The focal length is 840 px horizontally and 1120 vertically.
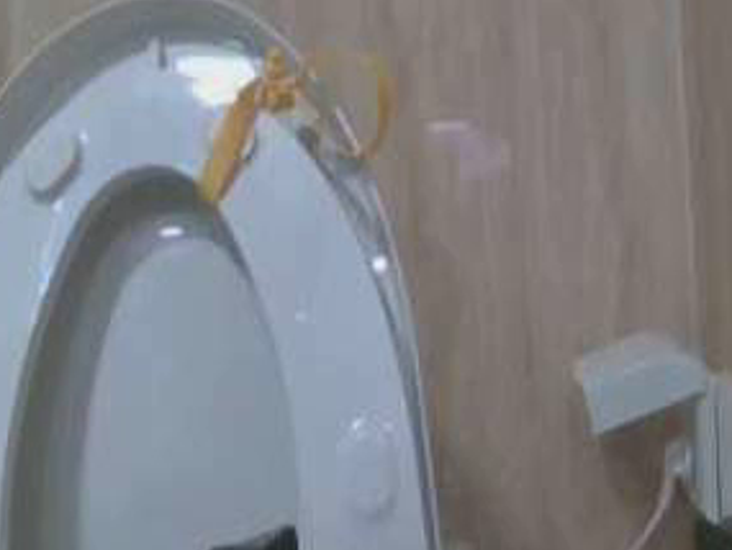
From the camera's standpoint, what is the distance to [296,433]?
565 millimetres

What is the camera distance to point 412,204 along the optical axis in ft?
2.910

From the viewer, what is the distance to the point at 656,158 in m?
0.861

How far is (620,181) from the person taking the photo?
865 mm

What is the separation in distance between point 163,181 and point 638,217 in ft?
1.614

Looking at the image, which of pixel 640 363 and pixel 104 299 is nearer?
pixel 104 299

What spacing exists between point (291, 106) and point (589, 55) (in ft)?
1.279

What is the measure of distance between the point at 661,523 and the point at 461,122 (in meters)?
0.384

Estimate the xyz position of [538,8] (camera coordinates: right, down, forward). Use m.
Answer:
(0.185, -0.213, 0.875)

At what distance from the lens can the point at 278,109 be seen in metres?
0.624

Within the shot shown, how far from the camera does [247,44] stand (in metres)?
0.656

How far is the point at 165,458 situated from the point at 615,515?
47.4 cm

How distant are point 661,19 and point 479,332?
320 millimetres

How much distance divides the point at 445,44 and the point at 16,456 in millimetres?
510

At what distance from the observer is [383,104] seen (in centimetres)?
88.4

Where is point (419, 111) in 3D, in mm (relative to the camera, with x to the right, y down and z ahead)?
(60, -131, 887)

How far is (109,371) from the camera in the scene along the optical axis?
0.649 m

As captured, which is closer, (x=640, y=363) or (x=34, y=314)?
(x=34, y=314)

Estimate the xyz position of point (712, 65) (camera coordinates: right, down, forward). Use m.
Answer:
(0.355, -0.161, 0.815)

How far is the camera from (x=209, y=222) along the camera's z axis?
64.6 cm
